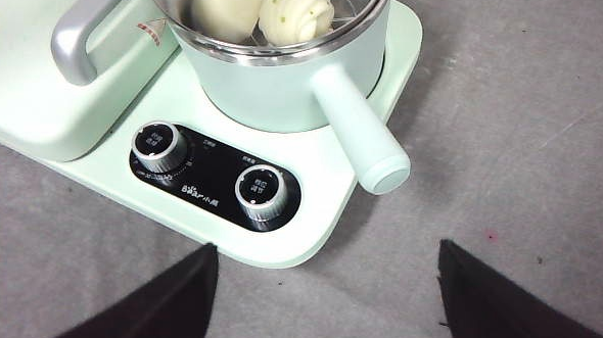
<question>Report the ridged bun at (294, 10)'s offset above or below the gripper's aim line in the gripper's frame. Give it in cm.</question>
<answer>up: 4.4cm</answer>
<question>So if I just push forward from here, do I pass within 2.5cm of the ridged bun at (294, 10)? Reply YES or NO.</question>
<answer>NO</answer>
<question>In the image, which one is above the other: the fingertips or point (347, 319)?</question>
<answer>the fingertips</answer>
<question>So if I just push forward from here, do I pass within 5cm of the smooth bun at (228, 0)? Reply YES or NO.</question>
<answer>NO</answer>
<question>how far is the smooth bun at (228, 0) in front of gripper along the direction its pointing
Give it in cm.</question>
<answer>23.7cm</answer>
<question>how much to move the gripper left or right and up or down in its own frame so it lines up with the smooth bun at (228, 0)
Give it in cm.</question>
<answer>left: 6.9cm, up: 5.0cm</answer>
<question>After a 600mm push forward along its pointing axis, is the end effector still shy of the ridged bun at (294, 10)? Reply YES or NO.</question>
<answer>NO</answer>
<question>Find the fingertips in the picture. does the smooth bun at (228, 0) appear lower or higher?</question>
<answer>higher</answer>
